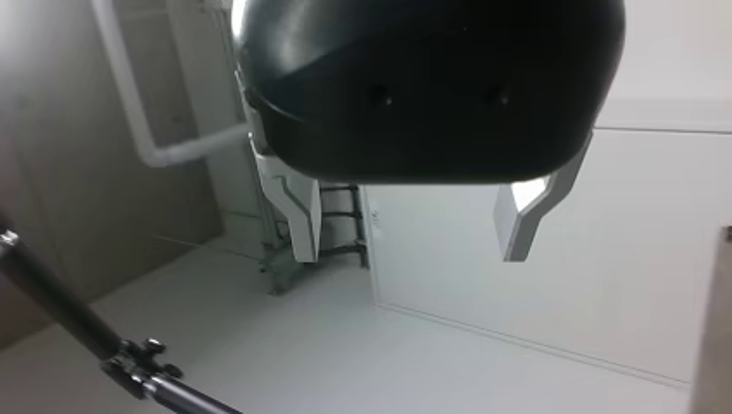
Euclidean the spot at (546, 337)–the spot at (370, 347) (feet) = 2
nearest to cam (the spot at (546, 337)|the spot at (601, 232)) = spot at (601, 232)
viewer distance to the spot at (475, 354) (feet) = 5
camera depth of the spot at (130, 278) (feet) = 8
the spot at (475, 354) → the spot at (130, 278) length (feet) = 5
